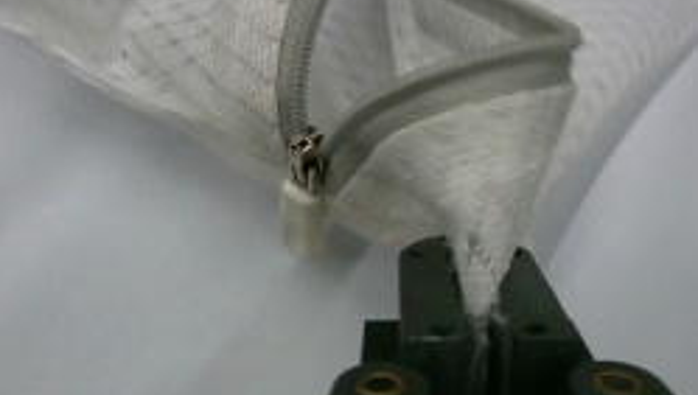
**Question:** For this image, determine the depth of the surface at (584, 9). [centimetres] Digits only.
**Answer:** 15.3

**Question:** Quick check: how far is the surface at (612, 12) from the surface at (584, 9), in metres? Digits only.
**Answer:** 0.007

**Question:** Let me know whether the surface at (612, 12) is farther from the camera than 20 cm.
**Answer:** No

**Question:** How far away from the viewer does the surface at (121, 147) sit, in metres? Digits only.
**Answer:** 0.148

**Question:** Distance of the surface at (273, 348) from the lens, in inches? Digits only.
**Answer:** 5.2

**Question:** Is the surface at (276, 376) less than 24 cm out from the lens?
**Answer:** Yes

